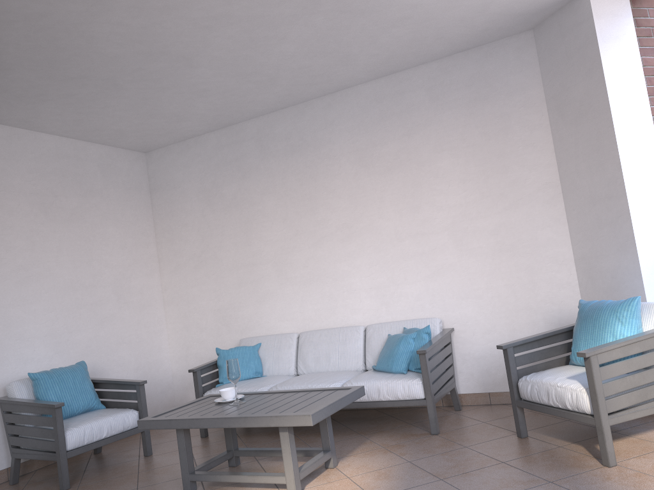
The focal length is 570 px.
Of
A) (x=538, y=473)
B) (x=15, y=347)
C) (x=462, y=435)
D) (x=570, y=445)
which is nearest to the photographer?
(x=538, y=473)

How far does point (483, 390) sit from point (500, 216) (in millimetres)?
1423

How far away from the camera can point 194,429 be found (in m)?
5.27

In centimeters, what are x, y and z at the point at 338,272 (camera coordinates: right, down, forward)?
(10, 26, 521)

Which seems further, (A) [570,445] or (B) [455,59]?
(B) [455,59]

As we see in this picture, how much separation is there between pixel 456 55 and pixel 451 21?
650 mm

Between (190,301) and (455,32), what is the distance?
3.70 meters

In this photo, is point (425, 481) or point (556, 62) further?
point (556, 62)

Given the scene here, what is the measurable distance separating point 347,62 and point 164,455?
346 centimetres

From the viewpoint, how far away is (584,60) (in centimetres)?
400

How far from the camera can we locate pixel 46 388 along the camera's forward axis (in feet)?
14.3

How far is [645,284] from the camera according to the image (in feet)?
12.3

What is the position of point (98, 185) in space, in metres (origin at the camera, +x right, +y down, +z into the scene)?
(-2.28, -0.59, 5.64)

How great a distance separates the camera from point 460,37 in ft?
14.4

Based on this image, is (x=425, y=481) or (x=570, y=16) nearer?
(x=425, y=481)

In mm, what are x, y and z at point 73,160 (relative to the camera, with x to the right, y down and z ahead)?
(-2432, -811, 5425)

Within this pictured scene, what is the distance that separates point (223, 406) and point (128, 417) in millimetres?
1237

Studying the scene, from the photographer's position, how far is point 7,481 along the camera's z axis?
173 inches

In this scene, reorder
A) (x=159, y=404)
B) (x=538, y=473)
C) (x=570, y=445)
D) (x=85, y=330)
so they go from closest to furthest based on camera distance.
(x=538, y=473), (x=570, y=445), (x=85, y=330), (x=159, y=404)

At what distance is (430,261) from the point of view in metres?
4.82

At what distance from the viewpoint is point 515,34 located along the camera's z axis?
14.7ft

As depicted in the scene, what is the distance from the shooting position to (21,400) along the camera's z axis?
4190 millimetres

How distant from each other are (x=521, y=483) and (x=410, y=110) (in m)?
3.14
